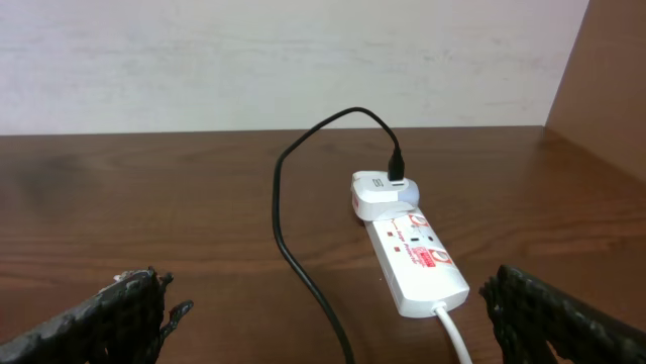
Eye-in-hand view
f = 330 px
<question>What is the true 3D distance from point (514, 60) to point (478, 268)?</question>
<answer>about 17.9 inches</answer>
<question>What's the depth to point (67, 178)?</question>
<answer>about 17.7 inches</answer>
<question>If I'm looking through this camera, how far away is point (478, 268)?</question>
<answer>about 12.8 inches</answer>
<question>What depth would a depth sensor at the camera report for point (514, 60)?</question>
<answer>about 23.4 inches</answer>
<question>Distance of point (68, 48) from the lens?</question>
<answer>about 19.8 inches</answer>
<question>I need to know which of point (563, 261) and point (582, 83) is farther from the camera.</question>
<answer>point (582, 83)</answer>
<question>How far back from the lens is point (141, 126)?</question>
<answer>about 22.8 inches</answer>
